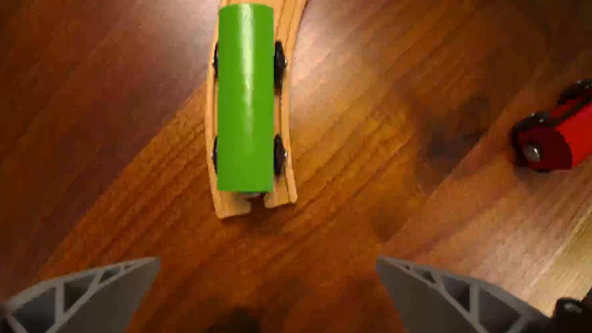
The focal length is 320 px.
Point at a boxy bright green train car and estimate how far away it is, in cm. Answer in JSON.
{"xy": [247, 53], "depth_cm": 11.8}
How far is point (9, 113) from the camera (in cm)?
16.6
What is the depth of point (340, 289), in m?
0.17
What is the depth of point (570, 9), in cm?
16.0
